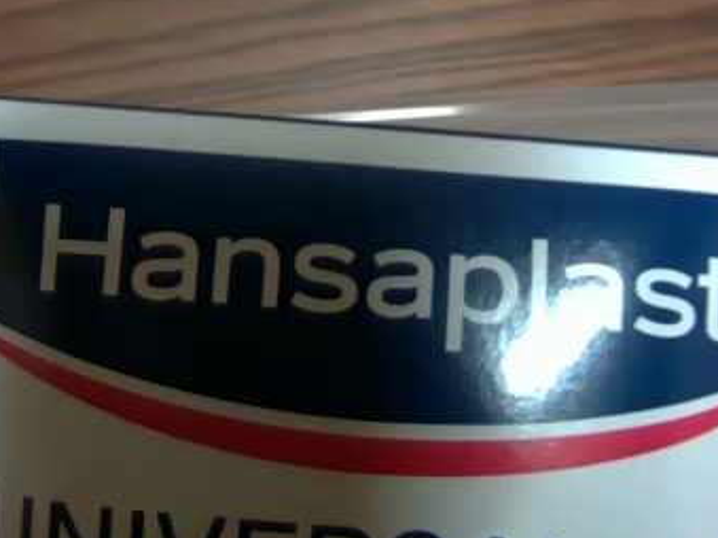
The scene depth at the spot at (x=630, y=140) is 258 mm.
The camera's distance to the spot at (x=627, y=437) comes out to 62 mm.
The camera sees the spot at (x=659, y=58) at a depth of 260 mm.
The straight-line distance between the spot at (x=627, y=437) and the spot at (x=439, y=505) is 18 mm.
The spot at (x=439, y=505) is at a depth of 61 mm.
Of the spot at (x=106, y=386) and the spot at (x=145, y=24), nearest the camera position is the spot at (x=106, y=386).
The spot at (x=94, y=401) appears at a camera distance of 59 mm.
